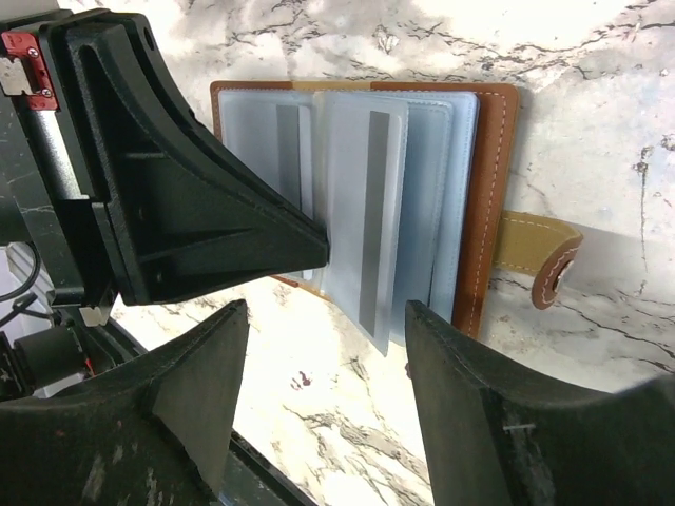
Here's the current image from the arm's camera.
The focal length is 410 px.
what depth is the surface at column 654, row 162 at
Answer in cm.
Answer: Around 11.6 centimeters
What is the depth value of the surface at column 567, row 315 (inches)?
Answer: Around 5.6 inches
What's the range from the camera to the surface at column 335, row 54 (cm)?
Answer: Around 17.5 centimeters
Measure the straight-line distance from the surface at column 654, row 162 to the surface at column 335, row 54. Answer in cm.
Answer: Around 12.4 centimeters
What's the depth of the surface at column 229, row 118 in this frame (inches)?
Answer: Around 8.3 inches
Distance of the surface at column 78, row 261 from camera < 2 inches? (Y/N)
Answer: N
